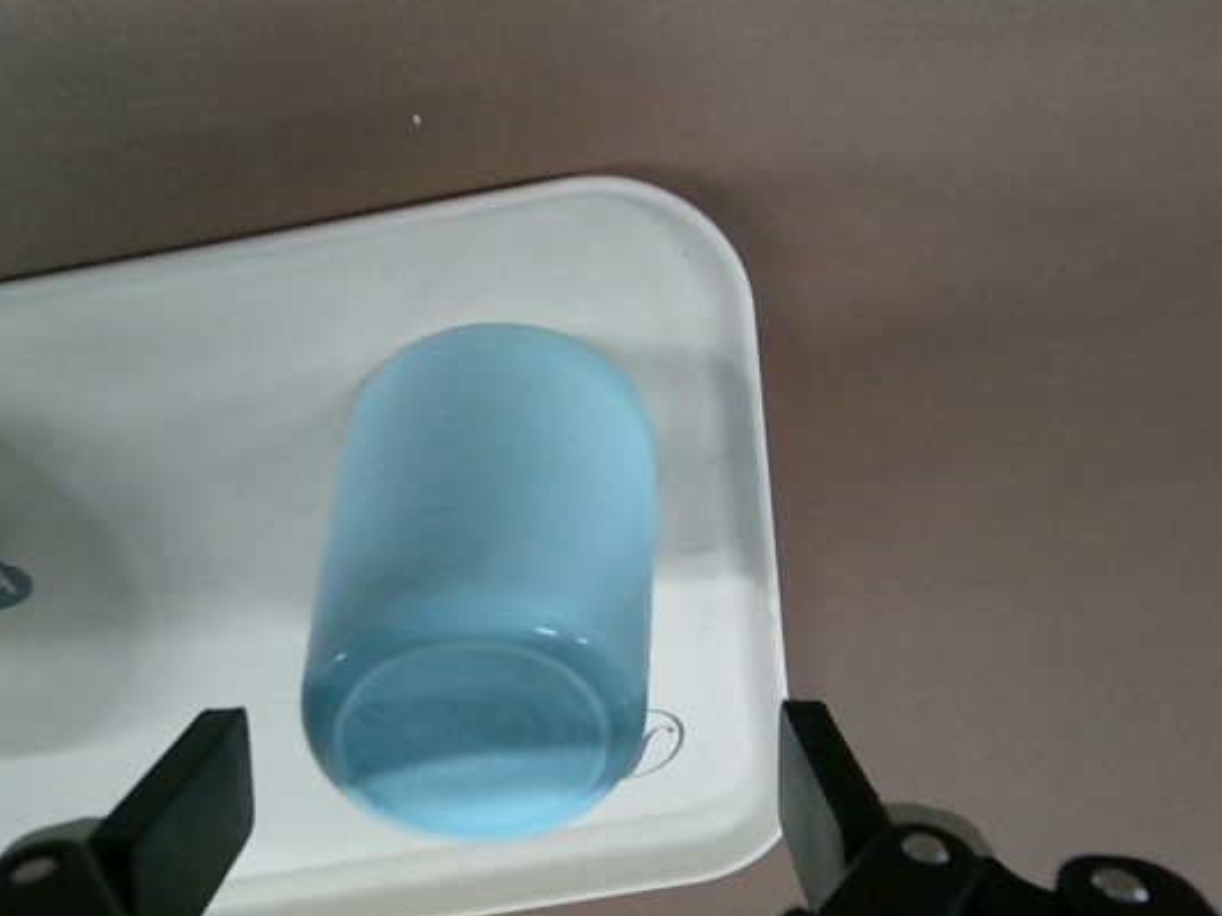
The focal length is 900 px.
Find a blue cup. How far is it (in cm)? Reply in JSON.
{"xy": [479, 650], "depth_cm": 13.4}
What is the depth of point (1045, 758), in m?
0.279
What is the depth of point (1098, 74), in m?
0.187
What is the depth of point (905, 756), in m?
0.276
